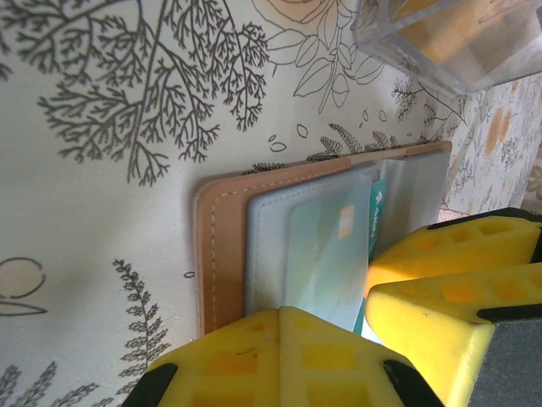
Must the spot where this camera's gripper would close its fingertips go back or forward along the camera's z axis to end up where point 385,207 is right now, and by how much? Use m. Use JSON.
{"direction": "forward", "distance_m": 0.038}

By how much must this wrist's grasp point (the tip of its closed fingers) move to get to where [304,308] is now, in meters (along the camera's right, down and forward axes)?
(0.008, -0.003, 0.007)

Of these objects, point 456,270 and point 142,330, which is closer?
point 142,330

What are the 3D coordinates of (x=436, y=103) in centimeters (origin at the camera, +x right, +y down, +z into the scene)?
(8.0, -5.0, 16.1)

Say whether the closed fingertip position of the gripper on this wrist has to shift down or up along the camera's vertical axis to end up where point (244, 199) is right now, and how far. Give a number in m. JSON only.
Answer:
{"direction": "up", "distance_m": 0.035}

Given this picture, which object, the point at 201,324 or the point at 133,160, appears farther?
the point at 201,324

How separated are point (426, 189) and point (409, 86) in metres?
0.051

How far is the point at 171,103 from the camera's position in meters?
0.064

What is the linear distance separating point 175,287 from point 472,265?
4.20 inches

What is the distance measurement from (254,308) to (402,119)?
10.1 cm

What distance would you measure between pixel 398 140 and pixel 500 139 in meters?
0.220

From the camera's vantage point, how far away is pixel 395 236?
0.475 feet

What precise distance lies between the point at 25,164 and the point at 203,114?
0.033 m

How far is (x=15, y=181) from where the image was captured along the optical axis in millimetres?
49

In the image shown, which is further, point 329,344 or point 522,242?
point 522,242

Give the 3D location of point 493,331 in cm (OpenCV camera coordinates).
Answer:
(5.6, 3.3, 8.4)

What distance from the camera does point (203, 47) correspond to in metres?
0.066

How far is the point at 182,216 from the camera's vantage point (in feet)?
0.237

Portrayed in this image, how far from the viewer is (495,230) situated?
0.416 feet

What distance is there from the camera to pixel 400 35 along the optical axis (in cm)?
10.0

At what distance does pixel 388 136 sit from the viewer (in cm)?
13.3

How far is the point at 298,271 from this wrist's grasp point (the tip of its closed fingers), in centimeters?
1.6

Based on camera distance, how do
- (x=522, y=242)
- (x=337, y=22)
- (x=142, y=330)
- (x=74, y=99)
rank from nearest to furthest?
1. (x=74, y=99)
2. (x=142, y=330)
3. (x=337, y=22)
4. (x=522, y=242)

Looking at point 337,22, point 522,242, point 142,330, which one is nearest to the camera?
point 142,330

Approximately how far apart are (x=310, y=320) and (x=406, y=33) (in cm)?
8.9

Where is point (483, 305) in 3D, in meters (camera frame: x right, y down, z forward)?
(0.058, 0.028, 0.090)

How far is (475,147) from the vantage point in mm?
236
